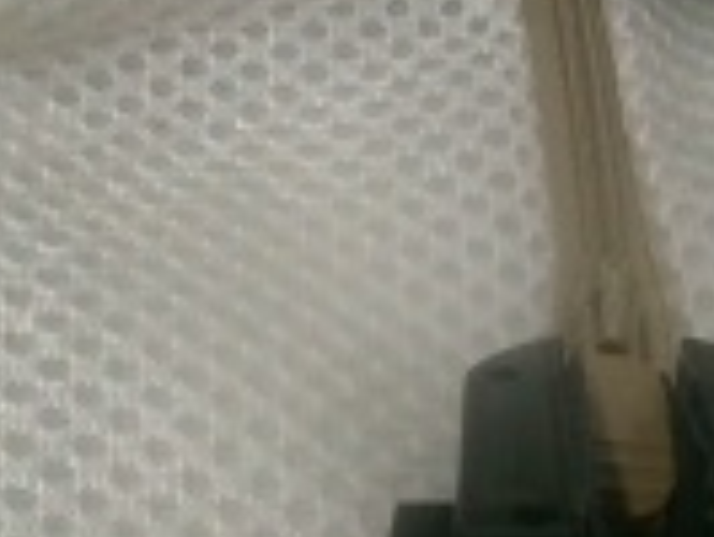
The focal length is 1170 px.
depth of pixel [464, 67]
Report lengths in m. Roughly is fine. 0.14 metres
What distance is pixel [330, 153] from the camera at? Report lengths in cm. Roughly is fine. 13 centimetres
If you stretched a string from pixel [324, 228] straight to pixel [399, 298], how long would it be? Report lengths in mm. 14 millimetres
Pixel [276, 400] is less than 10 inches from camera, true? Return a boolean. True
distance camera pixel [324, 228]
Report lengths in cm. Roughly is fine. 13 centimetres
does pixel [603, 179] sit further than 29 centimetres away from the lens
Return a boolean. False
